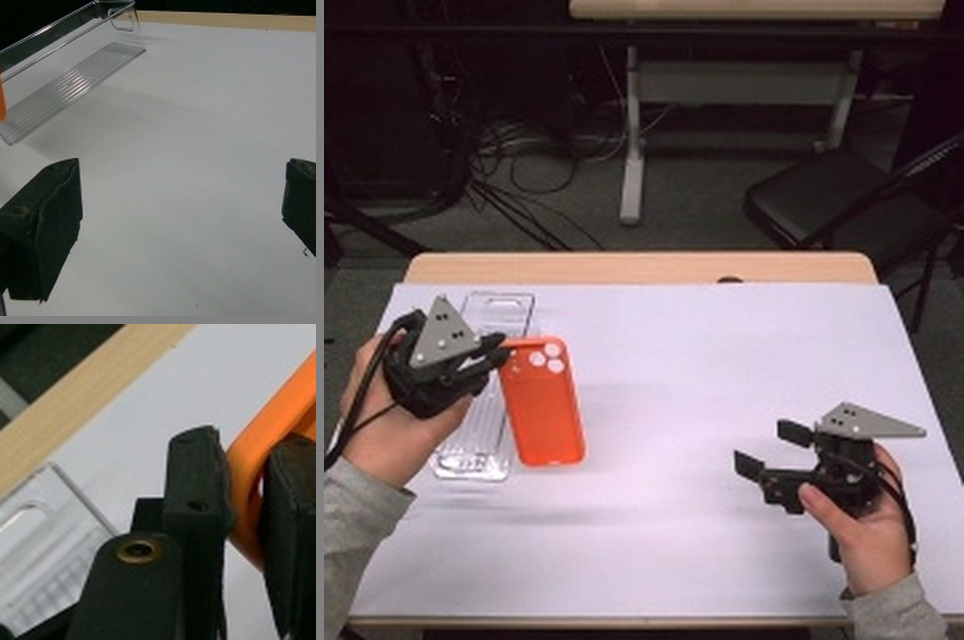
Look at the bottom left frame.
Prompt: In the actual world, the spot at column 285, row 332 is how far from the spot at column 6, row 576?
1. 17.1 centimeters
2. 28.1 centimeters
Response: 2

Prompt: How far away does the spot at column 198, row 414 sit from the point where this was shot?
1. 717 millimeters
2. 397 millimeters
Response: 2

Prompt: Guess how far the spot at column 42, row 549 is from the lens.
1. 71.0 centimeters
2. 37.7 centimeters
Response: 2

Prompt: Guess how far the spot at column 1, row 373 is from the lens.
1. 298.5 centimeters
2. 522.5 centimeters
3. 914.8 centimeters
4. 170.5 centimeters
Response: 4

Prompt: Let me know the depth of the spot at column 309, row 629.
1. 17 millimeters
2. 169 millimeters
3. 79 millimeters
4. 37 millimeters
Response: 3

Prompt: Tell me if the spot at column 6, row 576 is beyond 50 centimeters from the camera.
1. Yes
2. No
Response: 2

